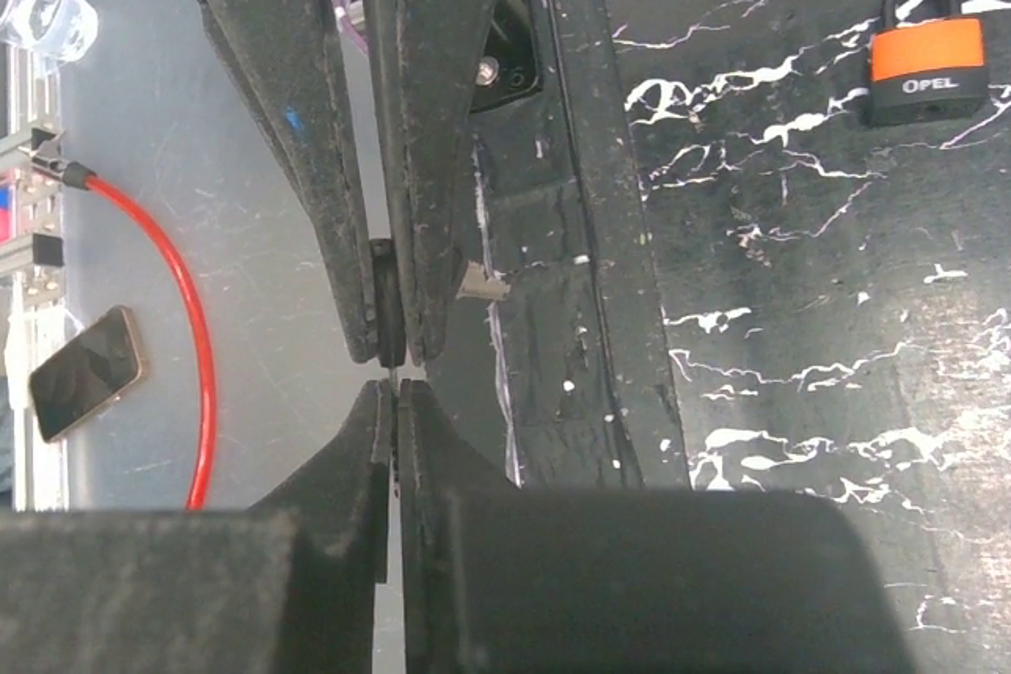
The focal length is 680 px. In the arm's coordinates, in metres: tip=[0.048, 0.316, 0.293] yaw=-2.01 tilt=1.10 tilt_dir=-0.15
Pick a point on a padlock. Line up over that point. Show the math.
Padlock: pixel (927, 57)
Going straight down, the gripper lands at: (636, 401)
Gap right in the picture ≈ 0.148 m
Gap up in the picture ≈ 0.159 m
Picture right, in the arm's axes = (cos(yaw), sin(yaw)) = (cos(-2.01), sin(-2.01)) = (-0.425, -0.905)
Picture up, in the arm's axes = (-sin(yaw), cos(yaw)) = (0.905, -0.425)
Move = gap right · picture right + gap up · picture up = 0.148 · (-0.425, -0.905) + 0.159 · (0.905, -0.425) = (0.081, -0.202) m
New position = tip + move = (0.048, 0.316) + (0.081, -0.202) = (0.129, 0.114) m
Distance to move = √(0.081² + (-0.202)²) = 0.218 m
Already lined up (within 0.02 m)? 0.218 ≥ 0.02, so no
